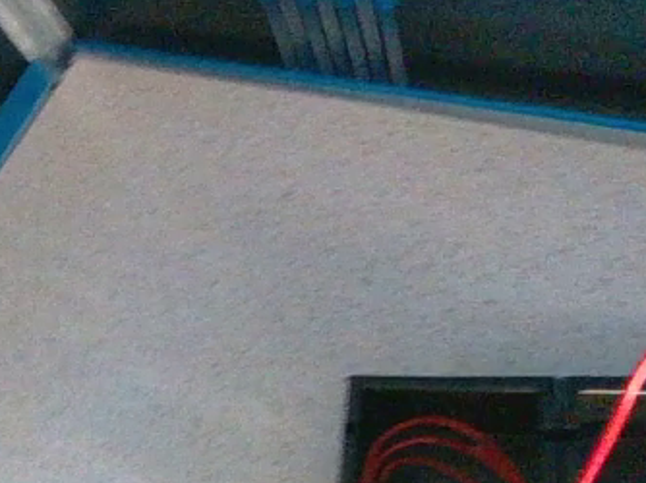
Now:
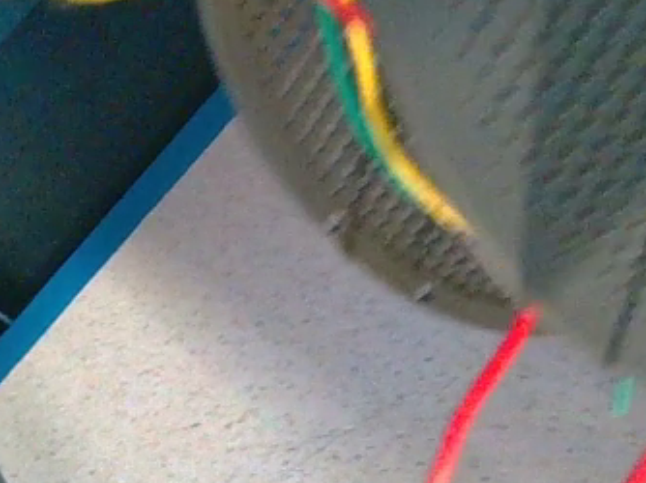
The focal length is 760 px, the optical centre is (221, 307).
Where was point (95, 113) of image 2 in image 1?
out of view
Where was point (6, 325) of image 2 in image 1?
out of view
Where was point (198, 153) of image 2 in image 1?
out of view
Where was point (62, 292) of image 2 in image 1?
out of view
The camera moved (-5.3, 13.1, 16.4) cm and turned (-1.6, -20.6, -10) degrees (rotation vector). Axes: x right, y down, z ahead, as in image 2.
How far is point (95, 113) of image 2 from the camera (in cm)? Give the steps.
In image 1: out of view, so can't triangulate
Depth ≈ 65.5 cm
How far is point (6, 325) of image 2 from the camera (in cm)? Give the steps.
In image 1: out of view, so can't triangulate
Depth ≈ 70.0 cm
